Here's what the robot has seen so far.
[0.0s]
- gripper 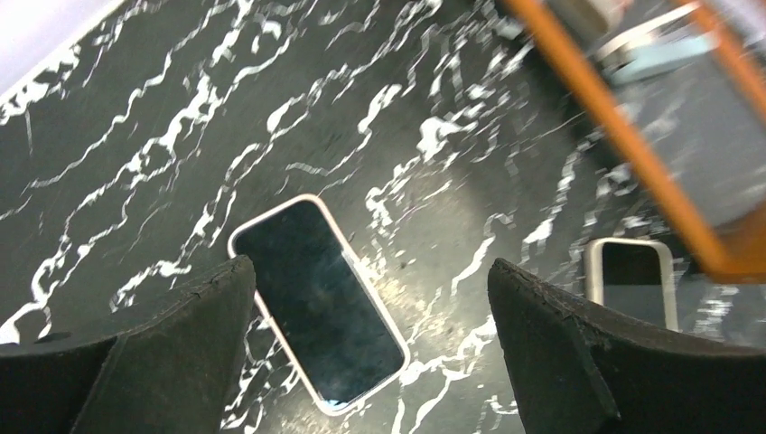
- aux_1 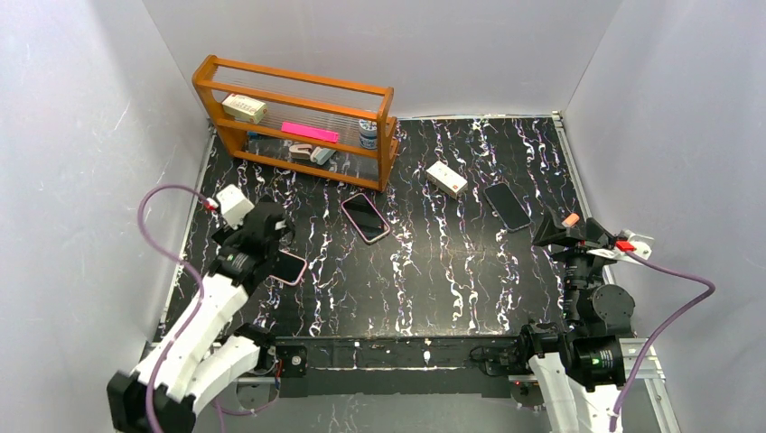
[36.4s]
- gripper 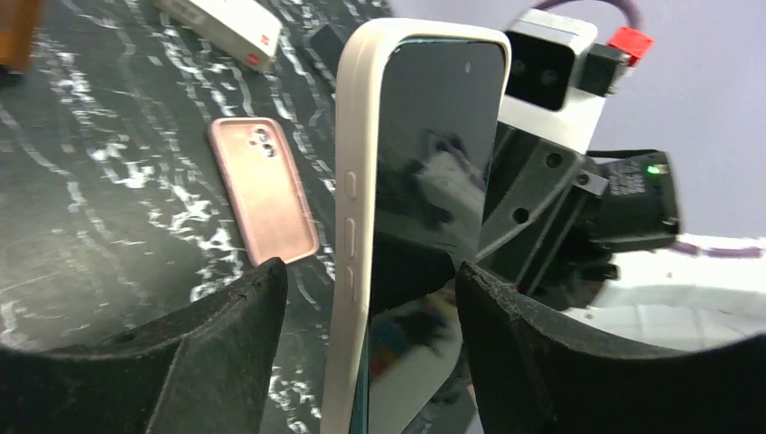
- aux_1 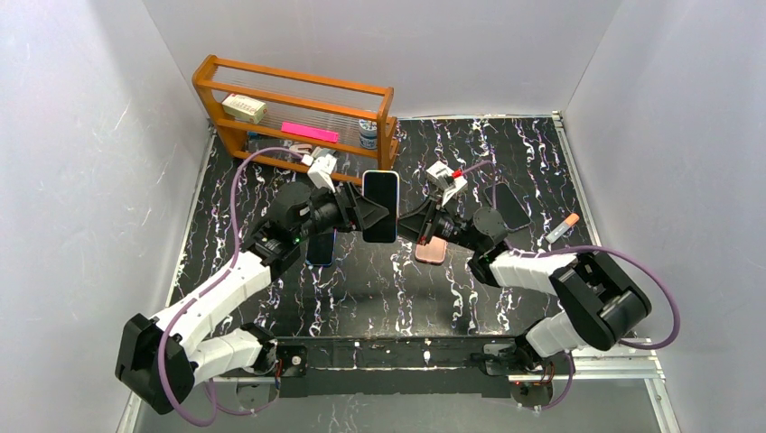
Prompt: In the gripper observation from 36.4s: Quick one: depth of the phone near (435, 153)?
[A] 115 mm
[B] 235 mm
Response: A

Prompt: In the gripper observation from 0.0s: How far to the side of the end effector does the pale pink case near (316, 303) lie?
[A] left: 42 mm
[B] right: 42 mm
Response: A

